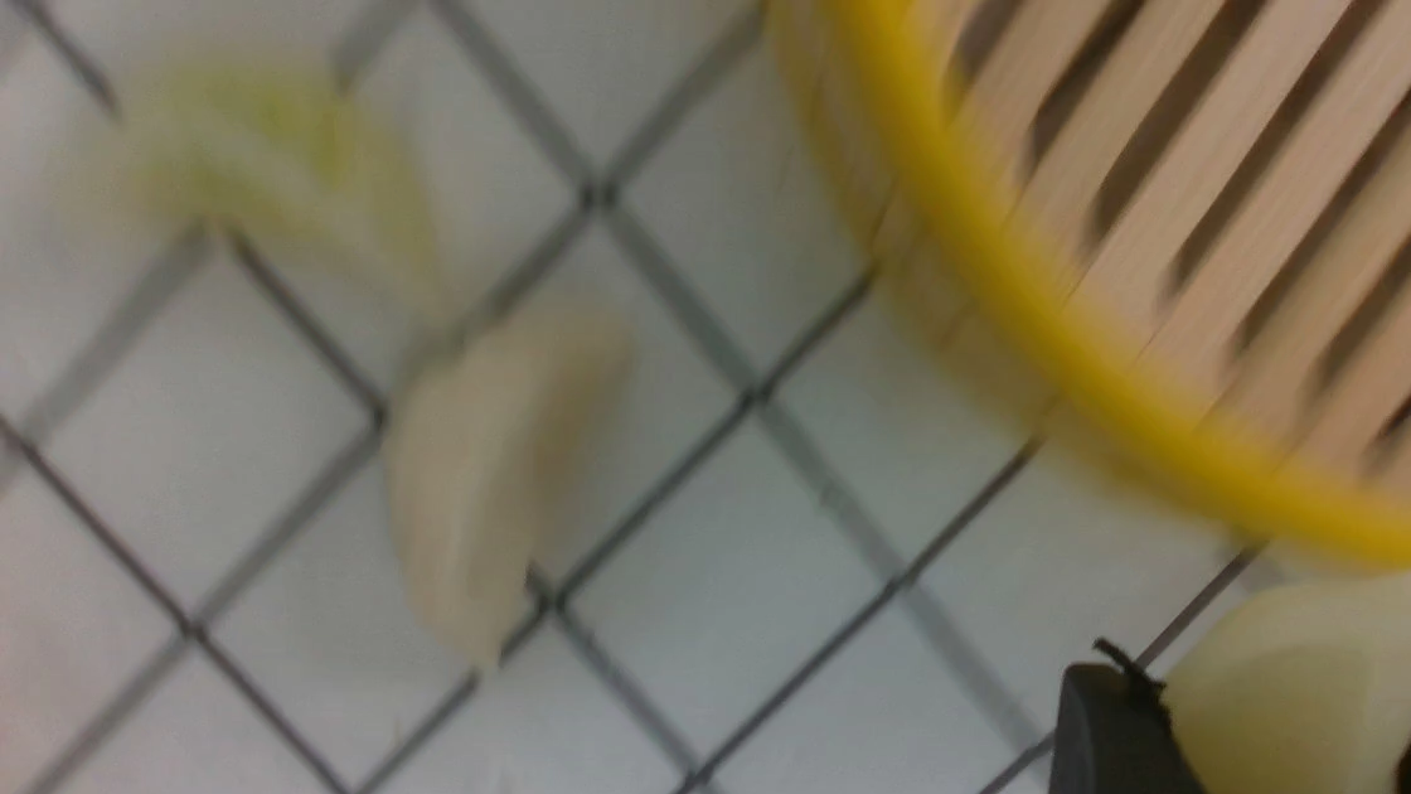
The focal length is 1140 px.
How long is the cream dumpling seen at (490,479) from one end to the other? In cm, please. It measures roughly 5.9 centimetres.
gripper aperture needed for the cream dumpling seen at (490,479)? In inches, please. Maybe 1.2 inches.
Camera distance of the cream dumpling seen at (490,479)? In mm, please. Looks like 178 millimetres.
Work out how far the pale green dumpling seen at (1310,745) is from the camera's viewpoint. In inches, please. It's roughly 4.3 inches from the lens.
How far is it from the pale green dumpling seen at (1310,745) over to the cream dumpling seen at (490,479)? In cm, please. Approximately 12.2 centimetres.
